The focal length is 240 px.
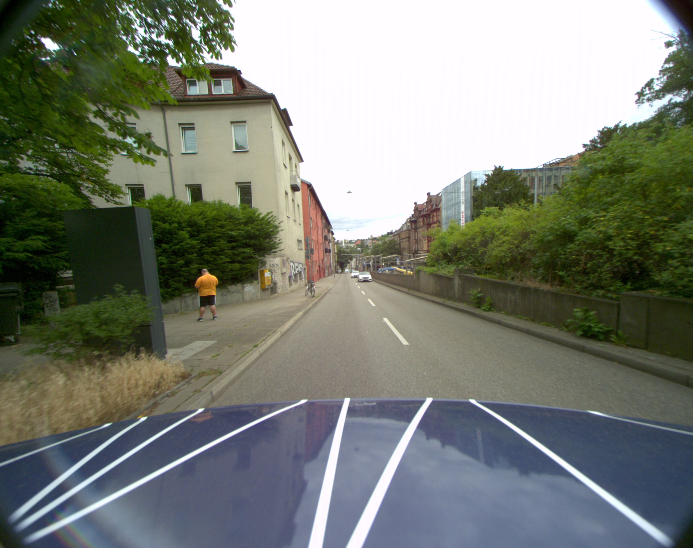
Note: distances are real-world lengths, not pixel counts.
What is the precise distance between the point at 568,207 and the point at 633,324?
322 centimetres

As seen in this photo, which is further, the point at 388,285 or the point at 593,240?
the point at 388,285

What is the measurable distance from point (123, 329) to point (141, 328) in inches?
6.4

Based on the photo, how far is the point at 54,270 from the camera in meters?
6.33

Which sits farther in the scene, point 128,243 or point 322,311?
point 322,311

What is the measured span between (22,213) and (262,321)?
6.93 meters

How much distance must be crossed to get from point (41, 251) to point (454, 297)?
13.0 meters

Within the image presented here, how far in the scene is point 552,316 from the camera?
5.45m

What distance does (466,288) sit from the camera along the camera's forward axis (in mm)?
9297

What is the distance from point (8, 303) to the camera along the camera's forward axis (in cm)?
542

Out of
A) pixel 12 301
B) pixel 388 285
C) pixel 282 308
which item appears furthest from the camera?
pixel 388 285

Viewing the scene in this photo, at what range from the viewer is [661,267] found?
4.09 metres

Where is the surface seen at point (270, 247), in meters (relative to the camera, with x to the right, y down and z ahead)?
(-3.96, -1.52, 12.54)

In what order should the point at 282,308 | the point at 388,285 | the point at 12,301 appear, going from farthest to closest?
the point at 388,285 → the point at 282,308 → the point at 12,301

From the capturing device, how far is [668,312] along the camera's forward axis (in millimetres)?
3466

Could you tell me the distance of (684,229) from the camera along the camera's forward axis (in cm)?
384

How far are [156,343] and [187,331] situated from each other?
10.6 ft

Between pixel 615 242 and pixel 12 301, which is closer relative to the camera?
pixel 615 242

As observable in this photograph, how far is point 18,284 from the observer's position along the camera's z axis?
6.24 metres

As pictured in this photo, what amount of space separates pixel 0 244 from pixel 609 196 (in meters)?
13.5

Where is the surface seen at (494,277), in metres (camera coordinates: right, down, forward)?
(5.64, 0.04, 9.36)

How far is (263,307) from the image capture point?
36.8 ft

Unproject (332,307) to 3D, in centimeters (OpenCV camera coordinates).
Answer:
(-75, 148, 1170)
